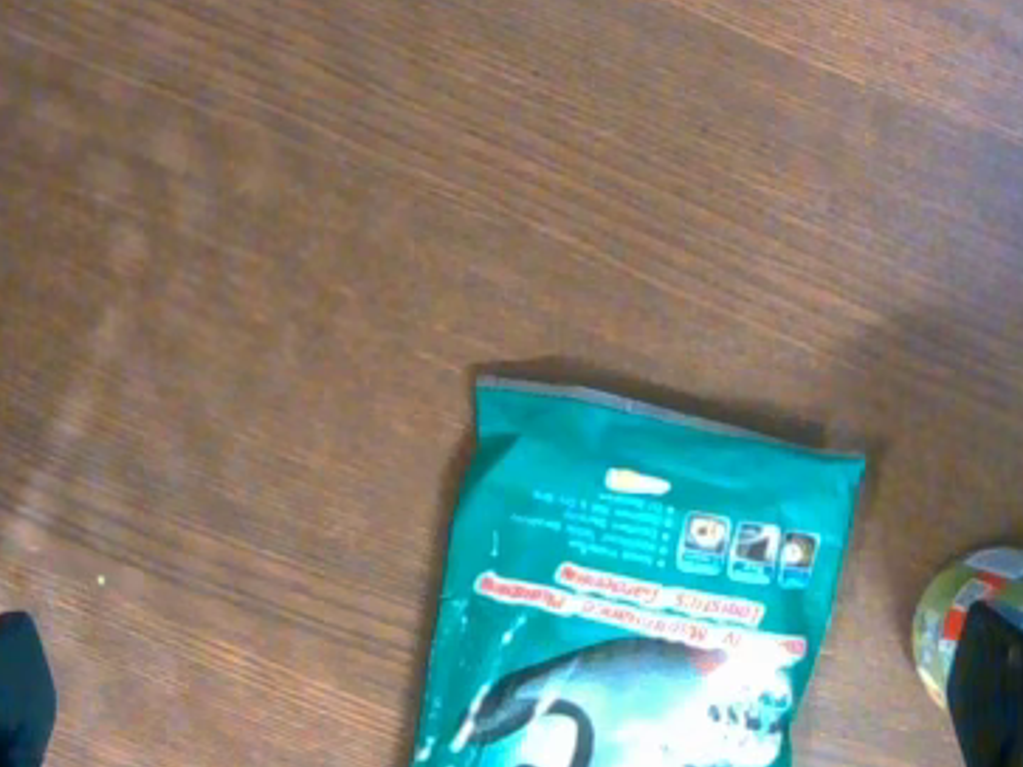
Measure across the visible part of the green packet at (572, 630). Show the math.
True span: about 13.0 cm
Edges: (439, 605), (810, 675)
Span in the image = sqrt((810 - 439)^2 + (675 - 605)^2) = 378 px
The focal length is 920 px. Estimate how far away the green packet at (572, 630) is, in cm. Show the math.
Depth = focal length * true span / span in the image = 920 * 13.0 / 378 = 31.6 cm
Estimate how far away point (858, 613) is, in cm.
33.7
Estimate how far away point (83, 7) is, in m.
0.343
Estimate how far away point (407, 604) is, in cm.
32.9
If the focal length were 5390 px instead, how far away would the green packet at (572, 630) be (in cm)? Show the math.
Depth = focal length * true span / span in the image = 5390 * 13.0 / 378 = 185.4 cm
